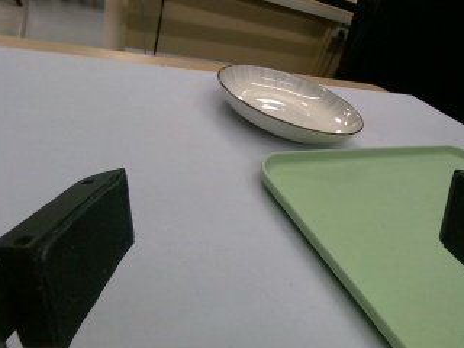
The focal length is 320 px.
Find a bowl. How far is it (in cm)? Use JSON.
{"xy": [292, 102], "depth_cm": 43.3}
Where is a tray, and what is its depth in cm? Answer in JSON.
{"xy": [382, 218], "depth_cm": 27.5}
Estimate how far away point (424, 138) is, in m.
0.509
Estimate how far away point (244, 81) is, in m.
0.417
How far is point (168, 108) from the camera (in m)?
0.329
